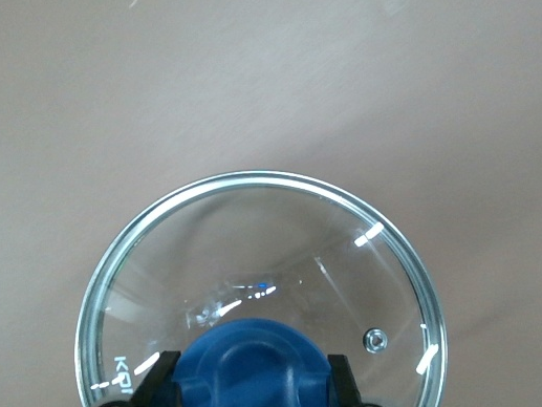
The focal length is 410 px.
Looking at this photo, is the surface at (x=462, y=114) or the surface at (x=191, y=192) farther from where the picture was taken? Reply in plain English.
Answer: The surface at (x=462, y=114) is further away.
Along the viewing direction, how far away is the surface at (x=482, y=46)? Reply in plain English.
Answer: Roughly 0.256 m.
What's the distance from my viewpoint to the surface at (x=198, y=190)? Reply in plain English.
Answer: It's about 0.181 m away.
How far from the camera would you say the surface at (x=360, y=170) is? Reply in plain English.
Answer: I'd estimate 0.267 m.
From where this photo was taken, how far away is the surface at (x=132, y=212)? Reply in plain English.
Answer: I'd say 0.272 m.
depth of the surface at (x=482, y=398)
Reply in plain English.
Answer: 0.290 m.
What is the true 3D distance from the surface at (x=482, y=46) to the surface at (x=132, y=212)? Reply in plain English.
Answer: 0.249 m or so.
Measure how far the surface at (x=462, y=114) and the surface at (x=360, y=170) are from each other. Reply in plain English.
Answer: Around 0.075 m.
